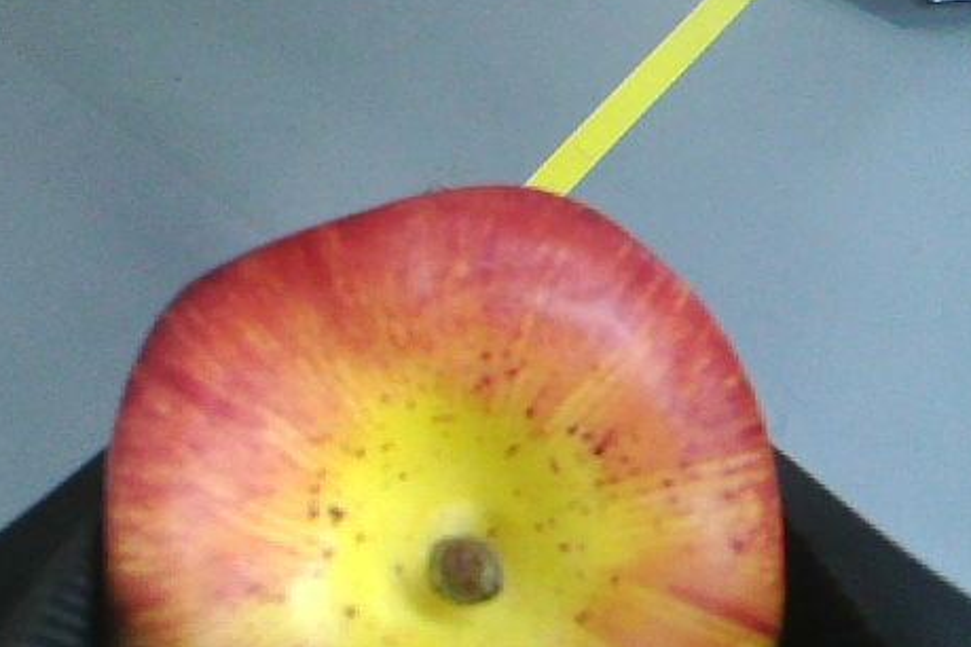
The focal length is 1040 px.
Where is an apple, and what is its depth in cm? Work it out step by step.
Pixel: (445, 512)
Edges: (108, 487), (775, 487)
Apparent size = 775 − 108 = 667 px
Actual size ≈ 6.2 cm
Depth = focal length × actual size / apparent size = 1040 × 6.2 / 667 = 9.7 cm
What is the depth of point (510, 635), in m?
0.095
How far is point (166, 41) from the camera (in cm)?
157.6
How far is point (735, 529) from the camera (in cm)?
9.7
